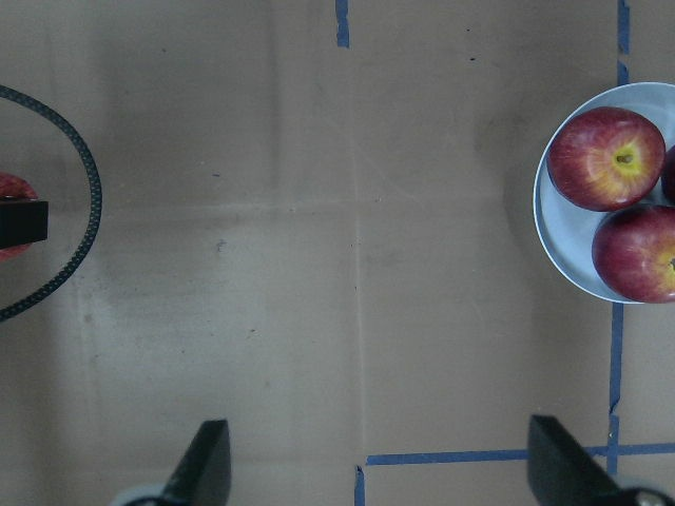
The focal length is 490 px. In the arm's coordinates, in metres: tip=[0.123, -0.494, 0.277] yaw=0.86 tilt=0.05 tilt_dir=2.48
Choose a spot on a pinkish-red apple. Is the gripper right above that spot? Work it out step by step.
Pinkish-red apple: at (608, 153)
Where the gripper would land: (356, 301)
Error right in the picture ≈ 0.181 m
Error up in the picture ≈ 0.115 m
Picture right, in the arm's axes = (cos(yaw), sin(yaw)) = (cos(0.86), sin(0.86)) = (0.652, 0.758)
Picture up, in the arm's axes = (-sin(yaw), cos(yaw)) = (-0.758, 0.652)
Move = error right * picture right + error up * picture up = 0.181 * (0.652, 0.758) + 0.115 * (-0.758, 0.652) = (0.031, 0.212) m
Target = tip + move = (0.123, -0.494) + (0.031, 0.212) = (0.154, -0.282) m
Distance to move = sqrt(0.031^2 + 0.212^2) = 0.214 m
Lined up (within 0.02 m)? 0.214 >= 0.02, so no
